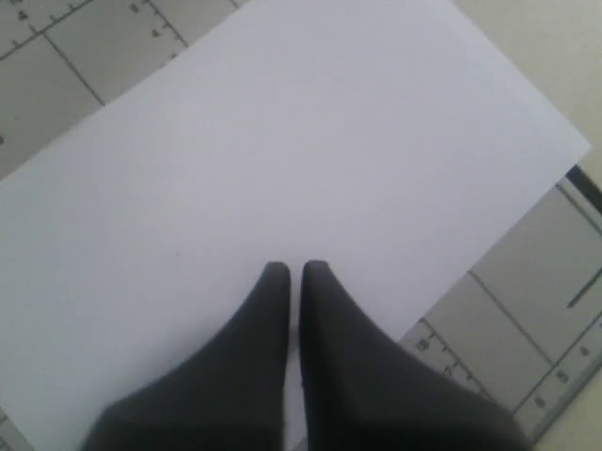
What's the distance to the point at [232, 303] from the camera position in inches? Leave out the unit.
Answer: 5.4
Tell me the distance between the camera and the point at [573, 404]. [inches] Leave out the unit.
Answer: 5.9
Are the camera and the point at [593, 258] separated by more than 8 inches? (yes/no)
Answer: no
Would you say the point at [491, 250] is behind the point at [149, 336], depth-wise, from the camera's view? (yes/no)
Answer: yes
i need the depth for the point at [166, 265]
[inches] Leave out the unit.
Answer: 5.4
How far does the point at [90, 161] lie from the point of view of this shot in inches? Leave out the unit.
Answer: 5.5
